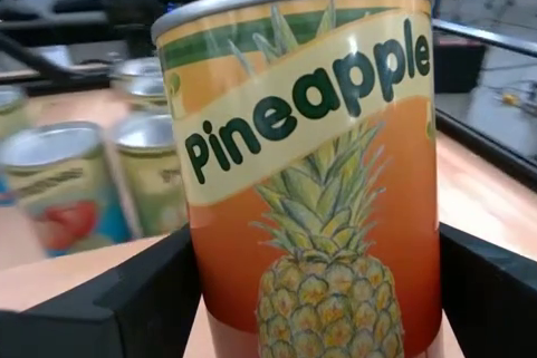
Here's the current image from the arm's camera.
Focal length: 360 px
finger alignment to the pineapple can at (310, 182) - 0.6 cm left and 2.9 cm up
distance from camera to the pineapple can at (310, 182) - 7.1 cm
